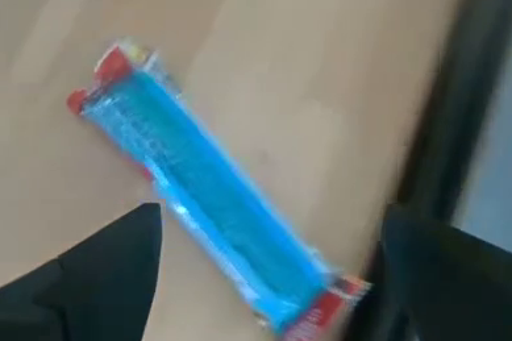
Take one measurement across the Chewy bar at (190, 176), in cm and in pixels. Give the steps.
Real size ≈ 13.5 cm
Opposite edges: (96, 72), (327, 326)
Apparent size = √((327 − 96)² + (326 − 72)²) = 343 px
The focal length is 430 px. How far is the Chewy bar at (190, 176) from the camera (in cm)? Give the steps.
Distance from the camera = focal length × real size ÷ apparent size = 430 × 13.5 ÷ 343 = 16.9 cm
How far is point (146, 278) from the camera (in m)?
0.094
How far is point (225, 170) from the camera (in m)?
0.156
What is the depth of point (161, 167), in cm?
15.4
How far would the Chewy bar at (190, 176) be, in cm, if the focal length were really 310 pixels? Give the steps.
Distance from the camera = focal length × real size ÷ apparent size = 310 × 13.5 ÷ 343 = 12.2 cm
